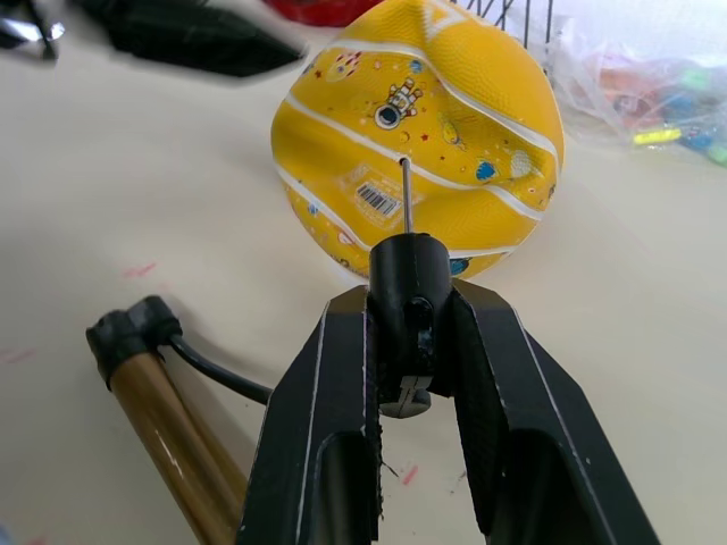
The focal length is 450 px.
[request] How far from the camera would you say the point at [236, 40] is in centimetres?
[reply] 16.8 centimeters.
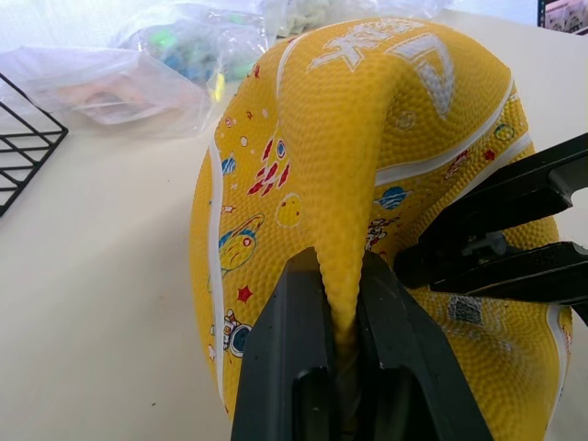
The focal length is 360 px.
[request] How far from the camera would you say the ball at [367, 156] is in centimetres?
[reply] 6.8 centimeters.
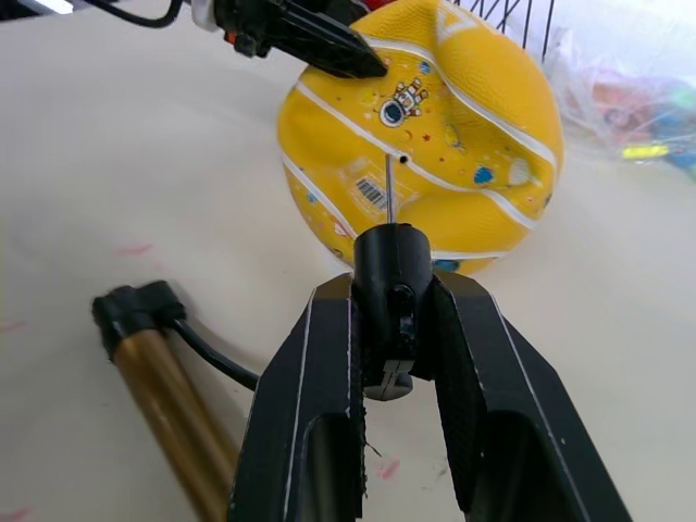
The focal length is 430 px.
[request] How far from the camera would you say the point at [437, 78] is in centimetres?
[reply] 25.0 centimeters.
